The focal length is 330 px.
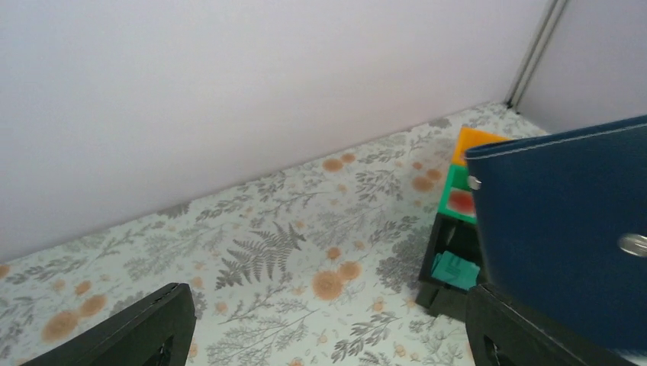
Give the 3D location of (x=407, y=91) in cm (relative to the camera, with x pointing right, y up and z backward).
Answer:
(17.4, 19.1, -69.3)

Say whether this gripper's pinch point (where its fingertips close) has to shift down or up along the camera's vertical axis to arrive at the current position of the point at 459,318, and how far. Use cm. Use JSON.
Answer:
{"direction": "down", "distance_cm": 14.8}

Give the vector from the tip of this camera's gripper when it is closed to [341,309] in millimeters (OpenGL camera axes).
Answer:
(21, -143, -365)

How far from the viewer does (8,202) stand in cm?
46.3

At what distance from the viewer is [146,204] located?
1.881 ft

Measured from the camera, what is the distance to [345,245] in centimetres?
53.7

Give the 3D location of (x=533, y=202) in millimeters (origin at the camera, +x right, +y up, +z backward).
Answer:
(94, -9, -147)

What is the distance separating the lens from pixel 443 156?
697mm

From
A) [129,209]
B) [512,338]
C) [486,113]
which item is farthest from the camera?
[486,113]

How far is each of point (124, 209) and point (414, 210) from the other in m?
0.502

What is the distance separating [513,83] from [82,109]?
36.77 inches

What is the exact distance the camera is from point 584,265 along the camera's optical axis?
144 mm

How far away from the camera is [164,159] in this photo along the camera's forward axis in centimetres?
53.5

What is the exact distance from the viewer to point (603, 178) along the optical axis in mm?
131

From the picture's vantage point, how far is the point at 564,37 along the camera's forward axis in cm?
73.2

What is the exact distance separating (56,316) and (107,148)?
0.241 meters

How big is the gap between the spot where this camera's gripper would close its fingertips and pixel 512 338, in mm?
46

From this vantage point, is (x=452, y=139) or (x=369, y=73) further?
(x=452, y=139)

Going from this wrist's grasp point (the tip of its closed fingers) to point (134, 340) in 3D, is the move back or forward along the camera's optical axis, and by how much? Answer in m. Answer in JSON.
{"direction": "back", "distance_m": 0.027}

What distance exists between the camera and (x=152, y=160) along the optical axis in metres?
0.526

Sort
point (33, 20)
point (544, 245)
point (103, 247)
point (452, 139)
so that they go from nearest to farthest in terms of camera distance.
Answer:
1. point (544, 245)
2. point (33, 20)
3. point (103, 247)
4. point (452, 139)

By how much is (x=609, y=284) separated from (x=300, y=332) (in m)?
0.368

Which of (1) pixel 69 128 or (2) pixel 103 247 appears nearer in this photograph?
(1) pixel 69 128

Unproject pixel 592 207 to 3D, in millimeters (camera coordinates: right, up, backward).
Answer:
(111, -11, -136)

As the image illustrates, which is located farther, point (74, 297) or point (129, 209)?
point (129, 209)

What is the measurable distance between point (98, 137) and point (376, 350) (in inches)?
18.90

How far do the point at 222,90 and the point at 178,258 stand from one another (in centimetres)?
27.1
